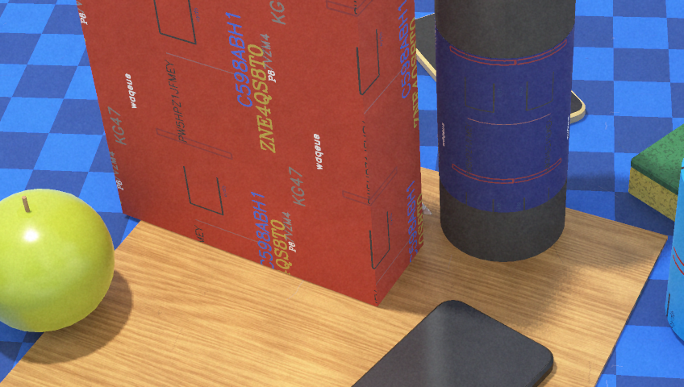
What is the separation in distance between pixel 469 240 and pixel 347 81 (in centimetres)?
16.6

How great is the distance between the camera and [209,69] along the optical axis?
80.4cm

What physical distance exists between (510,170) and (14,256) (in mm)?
278

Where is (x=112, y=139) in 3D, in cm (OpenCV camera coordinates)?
(-13.7, -3.3, 88.9)

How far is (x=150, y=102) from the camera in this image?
84.8 cm

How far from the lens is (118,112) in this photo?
0.87 metres

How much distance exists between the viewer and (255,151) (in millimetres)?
827

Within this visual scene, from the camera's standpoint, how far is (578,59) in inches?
40.45

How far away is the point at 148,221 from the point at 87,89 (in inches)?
6.12

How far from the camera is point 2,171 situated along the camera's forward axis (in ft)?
3.21

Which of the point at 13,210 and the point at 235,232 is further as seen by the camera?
the point at 235,232

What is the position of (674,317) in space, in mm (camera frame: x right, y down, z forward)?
(184, 68, 820)

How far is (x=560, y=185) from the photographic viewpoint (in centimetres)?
86.1

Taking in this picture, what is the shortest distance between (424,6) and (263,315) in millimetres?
326

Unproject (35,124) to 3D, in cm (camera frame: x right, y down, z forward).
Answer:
(-20.9, -4.7, 101.2)

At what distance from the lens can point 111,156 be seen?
90.0cm

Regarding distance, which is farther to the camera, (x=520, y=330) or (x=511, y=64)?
(x=520, y=330)

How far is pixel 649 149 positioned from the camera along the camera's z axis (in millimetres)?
909

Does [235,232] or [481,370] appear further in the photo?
[235,232]

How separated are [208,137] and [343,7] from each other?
0.498 ft

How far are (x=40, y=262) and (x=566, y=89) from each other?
0.996 ft
